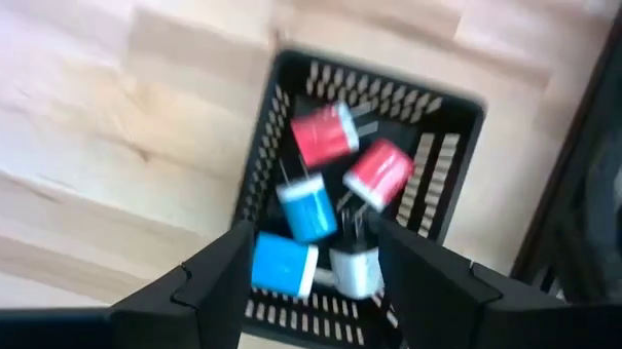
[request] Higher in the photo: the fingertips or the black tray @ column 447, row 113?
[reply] The black tray @ column 447, row 113 is higher in the photo.
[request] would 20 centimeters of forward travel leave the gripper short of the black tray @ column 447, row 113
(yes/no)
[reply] No
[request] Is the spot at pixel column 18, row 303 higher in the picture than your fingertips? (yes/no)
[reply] No.
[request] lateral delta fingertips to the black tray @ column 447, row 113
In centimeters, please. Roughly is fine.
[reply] In the left-right direction, the black tray @ column 447, row 113 is displaced from the claw by 8 centimeters to the right.
